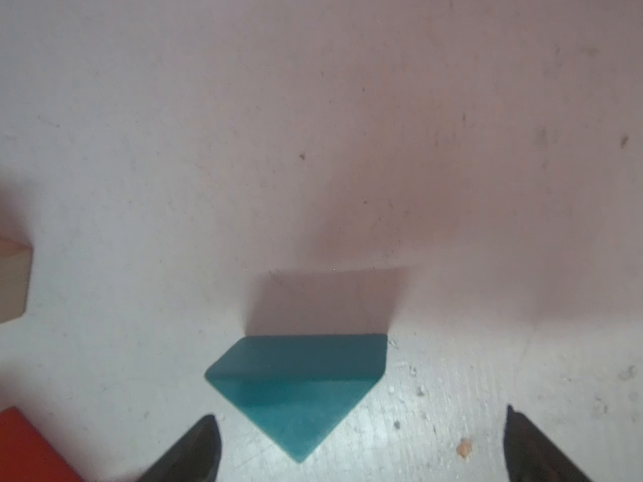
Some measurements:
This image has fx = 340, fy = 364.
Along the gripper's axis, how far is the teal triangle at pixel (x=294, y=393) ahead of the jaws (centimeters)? around 1.1 centimeters
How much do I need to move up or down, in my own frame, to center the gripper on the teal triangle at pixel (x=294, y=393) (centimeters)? up 0.2 centimeters
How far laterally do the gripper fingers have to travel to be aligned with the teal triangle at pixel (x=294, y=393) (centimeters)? left 2.3 centimeters
